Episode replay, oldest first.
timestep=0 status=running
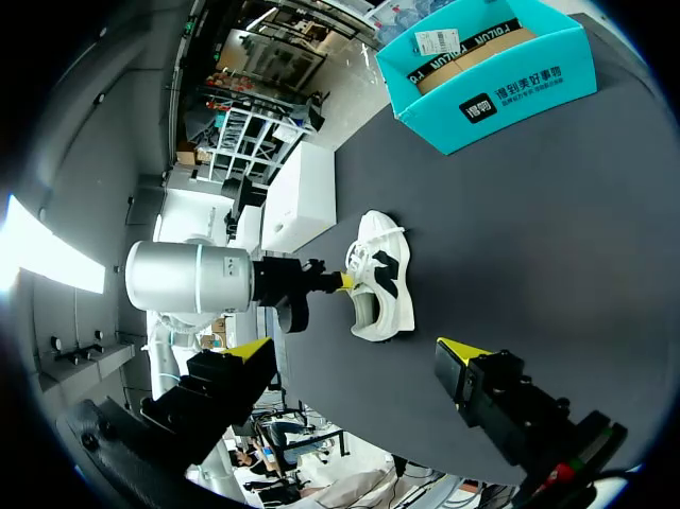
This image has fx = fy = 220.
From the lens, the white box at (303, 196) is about 63.7 centimeters away.
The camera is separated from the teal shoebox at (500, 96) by 22.5 centimeters.
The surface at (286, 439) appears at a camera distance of 203.8 centimeters.
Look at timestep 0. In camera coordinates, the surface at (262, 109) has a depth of 255.6 centimeters.
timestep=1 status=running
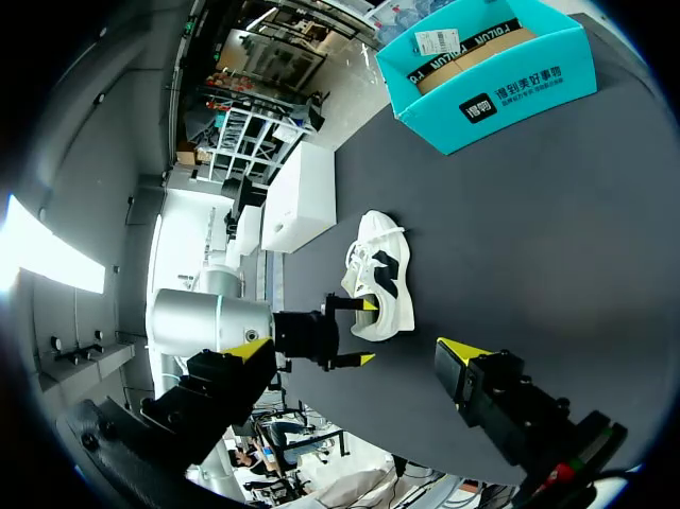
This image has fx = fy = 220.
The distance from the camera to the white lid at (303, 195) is 63.8 centimeters.
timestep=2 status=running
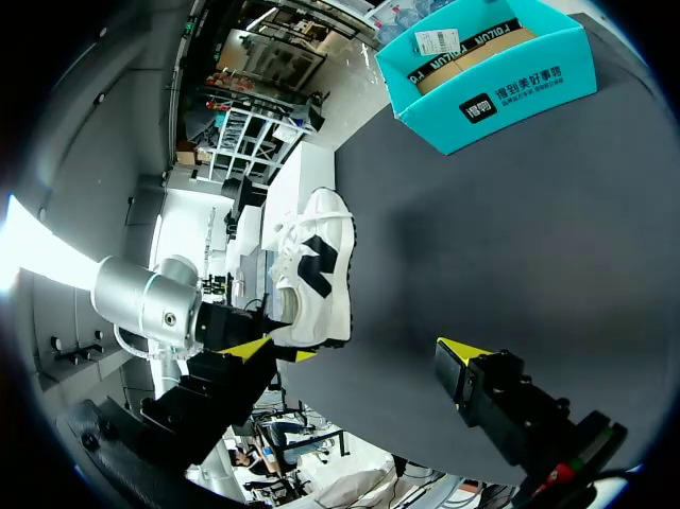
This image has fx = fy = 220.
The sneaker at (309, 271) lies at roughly 33.0 centimeters from the camera.
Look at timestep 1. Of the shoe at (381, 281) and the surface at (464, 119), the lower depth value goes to the surface at (464, 119).
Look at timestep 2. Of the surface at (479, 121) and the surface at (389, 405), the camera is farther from the surface at (389, 405).
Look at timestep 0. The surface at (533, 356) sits 23.8 centimeters from the camera.
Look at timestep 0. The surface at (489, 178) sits 32.9 centimeters from the camera.
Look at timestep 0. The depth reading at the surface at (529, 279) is 26.6 centimeters.
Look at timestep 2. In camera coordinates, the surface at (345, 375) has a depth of 59.1 centimeters.
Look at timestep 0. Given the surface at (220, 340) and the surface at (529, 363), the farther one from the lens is the surface at (220, 340).
